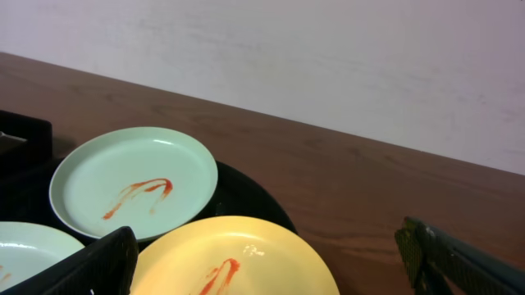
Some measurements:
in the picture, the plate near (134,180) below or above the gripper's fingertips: above
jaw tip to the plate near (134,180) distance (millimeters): 316
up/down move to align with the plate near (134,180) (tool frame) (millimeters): down: 121
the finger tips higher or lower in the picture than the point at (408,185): lower
